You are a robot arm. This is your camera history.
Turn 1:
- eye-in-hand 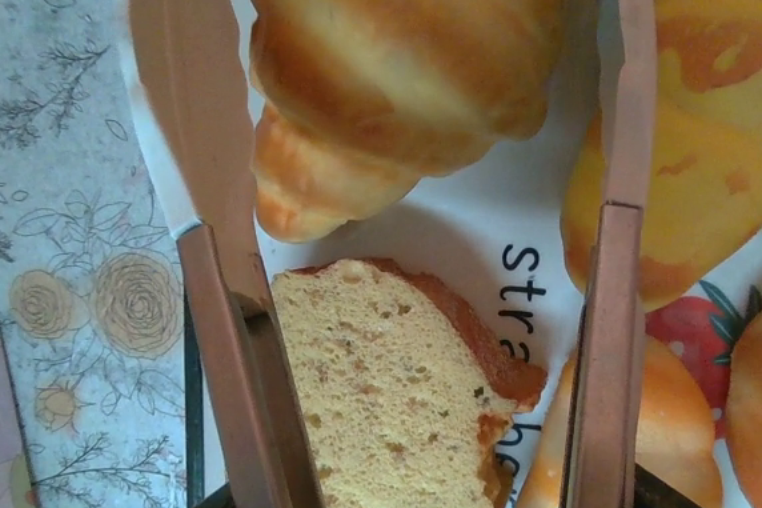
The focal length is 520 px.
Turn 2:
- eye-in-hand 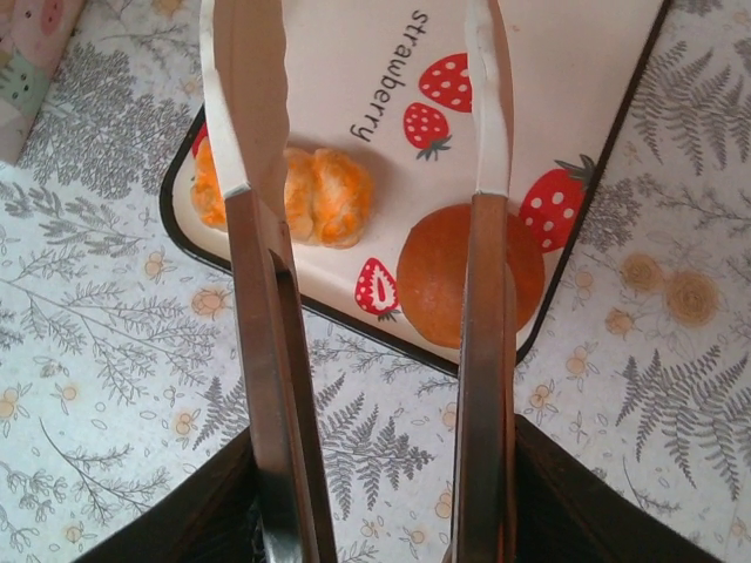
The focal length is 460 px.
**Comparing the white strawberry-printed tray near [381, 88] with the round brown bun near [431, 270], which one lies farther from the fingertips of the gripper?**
white strawberry-printed tray

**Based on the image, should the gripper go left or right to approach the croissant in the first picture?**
left

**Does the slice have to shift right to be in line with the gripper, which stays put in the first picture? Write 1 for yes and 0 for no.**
1

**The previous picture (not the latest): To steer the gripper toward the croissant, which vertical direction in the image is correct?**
up

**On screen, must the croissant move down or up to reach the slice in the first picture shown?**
down

